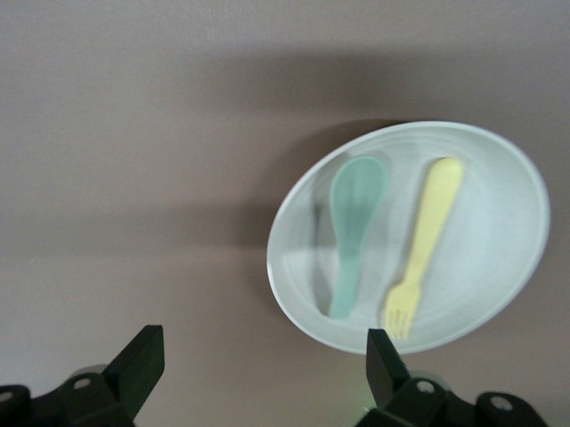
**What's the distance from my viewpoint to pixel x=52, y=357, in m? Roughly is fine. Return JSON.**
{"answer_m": 0.31}

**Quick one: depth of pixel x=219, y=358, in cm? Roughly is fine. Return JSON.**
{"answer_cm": 32}

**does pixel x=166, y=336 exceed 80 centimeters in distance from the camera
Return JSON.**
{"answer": false}

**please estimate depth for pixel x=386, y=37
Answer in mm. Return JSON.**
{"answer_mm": 202}

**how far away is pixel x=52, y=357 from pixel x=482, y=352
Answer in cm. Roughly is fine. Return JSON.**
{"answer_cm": 40}

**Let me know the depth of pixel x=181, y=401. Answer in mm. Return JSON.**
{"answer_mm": 350}

